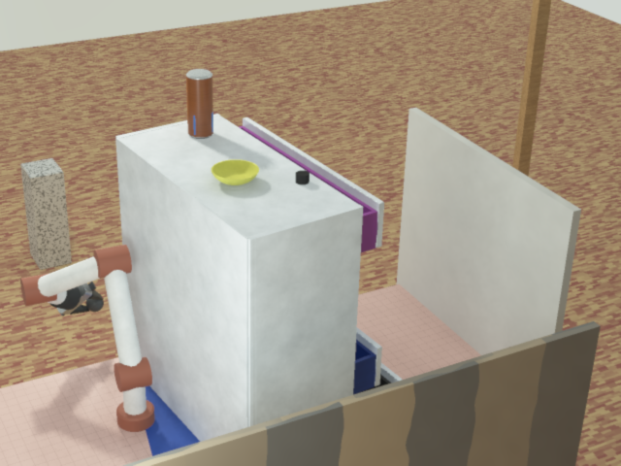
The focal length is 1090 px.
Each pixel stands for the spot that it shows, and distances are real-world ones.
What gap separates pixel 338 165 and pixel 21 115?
1711mm

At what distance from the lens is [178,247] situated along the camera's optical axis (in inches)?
82.59

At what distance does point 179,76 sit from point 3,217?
1870 mm

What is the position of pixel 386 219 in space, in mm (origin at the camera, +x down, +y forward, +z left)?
(-56, 4695, -328)

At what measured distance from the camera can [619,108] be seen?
593.4 centimetres

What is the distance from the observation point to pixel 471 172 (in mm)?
2438

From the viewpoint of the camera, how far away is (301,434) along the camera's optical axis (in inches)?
75.15

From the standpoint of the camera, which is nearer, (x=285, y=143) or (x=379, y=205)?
(x=379, y=205)

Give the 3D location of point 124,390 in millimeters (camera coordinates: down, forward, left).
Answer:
(322, 2227, 380)

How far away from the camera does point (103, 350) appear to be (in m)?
3.769

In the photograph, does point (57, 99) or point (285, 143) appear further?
point (57, 99)

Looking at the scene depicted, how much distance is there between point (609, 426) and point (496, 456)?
1401mm

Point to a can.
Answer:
(200,103)

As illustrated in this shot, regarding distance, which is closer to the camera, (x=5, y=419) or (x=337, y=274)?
(x=337, y=274)

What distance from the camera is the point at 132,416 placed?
7.411 feet

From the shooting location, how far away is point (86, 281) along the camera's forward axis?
226.2cm

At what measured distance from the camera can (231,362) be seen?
202.7 cm

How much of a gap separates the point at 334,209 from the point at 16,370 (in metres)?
2.046
